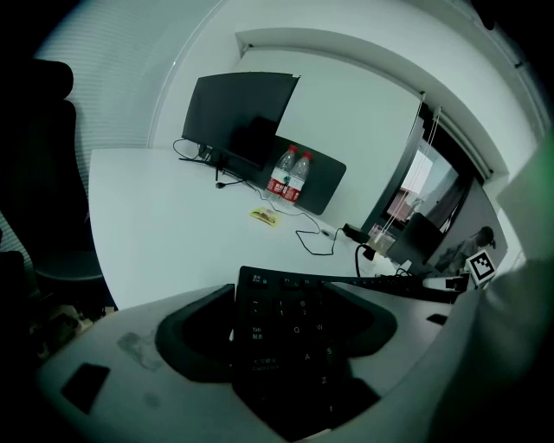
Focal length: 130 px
Q: How far is the surface at column 297, row 176 away from the surface at column 238, row 247?
A: The estimated distance from the surface at column 238, row 247 to the surface at column 297, row 176 is 342 mm.
Q: please estimate depth for the surface at column 193, row 217
A: Judging by eye, the surface at column 193, row 217 is 228 mm from the camera.
Q: How much distance separates the camera from the surface at column 238, row 247?
A: The camera is separated from the surface at column 238, row 247 by 215 mm.
Q: What is the distance between the camera and the surface at column 297, row 176?
A: The surface at column 297, row 176 sits 451 mm from the camera.
Q: At what distance from the camera does the surface at column 313, row 144 appear?
A: Measured from the camera, the surface at column 313, row 144 is 635 mm away.
